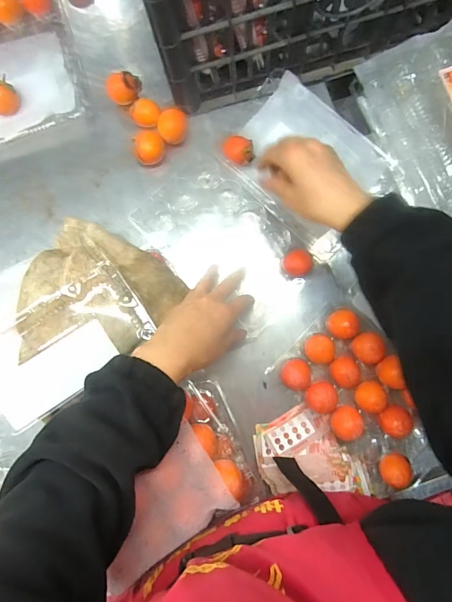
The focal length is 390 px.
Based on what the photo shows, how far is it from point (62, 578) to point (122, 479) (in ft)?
0.24

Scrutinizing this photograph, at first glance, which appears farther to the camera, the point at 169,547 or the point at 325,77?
the point at 325,77

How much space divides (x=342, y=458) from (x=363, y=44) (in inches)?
22.19

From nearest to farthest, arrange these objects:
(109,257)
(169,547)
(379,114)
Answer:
(169,547), (109,257), (379,114)

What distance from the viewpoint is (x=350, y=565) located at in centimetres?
23.9

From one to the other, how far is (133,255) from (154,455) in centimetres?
24.7

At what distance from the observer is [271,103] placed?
21.61 inches

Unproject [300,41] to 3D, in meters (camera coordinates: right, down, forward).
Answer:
(0.095, -0.333, 0.494)

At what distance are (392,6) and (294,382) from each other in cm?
47.6

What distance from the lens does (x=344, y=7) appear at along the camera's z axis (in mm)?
458

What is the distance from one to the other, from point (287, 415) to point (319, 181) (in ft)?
1.03

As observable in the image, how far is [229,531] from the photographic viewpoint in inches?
15.37

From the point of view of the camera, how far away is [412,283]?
343 mm

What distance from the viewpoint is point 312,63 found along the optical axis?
550 millimetres

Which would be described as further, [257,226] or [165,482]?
[257,226]

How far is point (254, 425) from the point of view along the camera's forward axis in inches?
21.19

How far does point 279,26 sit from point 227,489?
0.53 metres

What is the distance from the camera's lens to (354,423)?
48.7cm

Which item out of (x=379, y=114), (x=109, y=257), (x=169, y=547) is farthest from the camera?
(x=379, y=114)

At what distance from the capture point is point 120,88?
1.780 feet

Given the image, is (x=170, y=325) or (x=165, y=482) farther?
(x=170, y=325)

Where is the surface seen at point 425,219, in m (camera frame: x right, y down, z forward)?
(0.181, -0.074, 0.350)

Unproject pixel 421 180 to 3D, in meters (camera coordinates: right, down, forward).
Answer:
(0.259, -0.160, 0.511)
